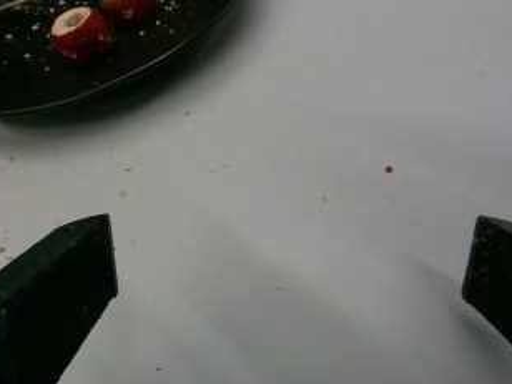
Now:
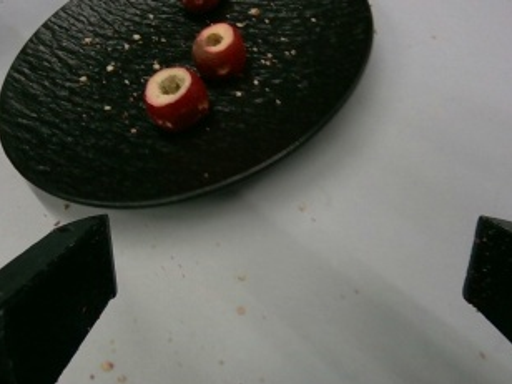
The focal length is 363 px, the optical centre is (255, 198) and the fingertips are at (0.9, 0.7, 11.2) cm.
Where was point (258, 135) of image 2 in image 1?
[151, 53]
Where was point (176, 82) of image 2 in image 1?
[80, 19]
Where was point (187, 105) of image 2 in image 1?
[87, 35]
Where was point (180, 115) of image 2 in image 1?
[82, 44]
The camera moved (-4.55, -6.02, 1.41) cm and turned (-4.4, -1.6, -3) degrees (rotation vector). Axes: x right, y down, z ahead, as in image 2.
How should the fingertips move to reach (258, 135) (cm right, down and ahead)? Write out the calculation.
Same point in image 1: (151, 53)
Lens distortion: small
With the camera's turn undone = (151, 53) rotated by (4.4, 1.6, 3) degrees = (167, 16)
Parallax in y = 16 − 135 = -119 px
Pixels from centre = 16 − 198 = -182 px
Depth = (focal length × move down − pixels from centre × move ahead) ÷ parallax = (363 × (-6.02) − (-182) × 1.41) ÷ (-119) = (-2185.26 − (-256.62)) ÷ (-119) = -1928.64 ÷ (-119) = 16.2 cm
Right of the camera = (x − centre x) × depth ÷ focal length = (258 − 255) × 16.2 ÷ 363 = 0.1 cm
Down from the camera = (y − centre y) × depth ÷ focal length = (135 − 198) × 16.2 ÷ 363 = -2.8 cm
Offset = (right, down, depth) − fingertips = (0.1, -2.8, 16.2) − (0.9, 0.7, 11.2) = (-0.8, -3.5, 5.0) cm
Between the fingers? no
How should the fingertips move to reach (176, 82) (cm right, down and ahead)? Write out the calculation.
Same point in image 1: (80, 19)
Lens distortion: small
With the camera's turn undone = (80, 19) rotated by (4.4, 1.6, 3) degrees = (96, -24)
Parallax in y = -24 − 82 = -106 px
Pixels from centre = -24 − 198 = -222 px
Depth = (focal length × move down − pixels from centre × move ahead) ÷ parallax = (363 × (-6.02) − (-222) × 1.41) ÷ (-106) = (-2185.26 − (-313.02)) ÷ (-106) = -1872.24 ÷ (-106) = 17.7 cm
Right of the camera = (x − centre x) × depth ÷ focal length = (176 − 255) × 17.7 ÷ 363 = -3.9 cm
Down from the camera = (y − centre y) × depth ÷ focal length = (82 − 198) × 17.7 ÷ 363 = -5.7 cm
Offset = (right, down, depth) − fingertips = (-3.9, -5.7, 17.7) − (0.9, 0.7, 11.2) = (-4.8, -6.4, 6.5) cm
Between the fingers? no
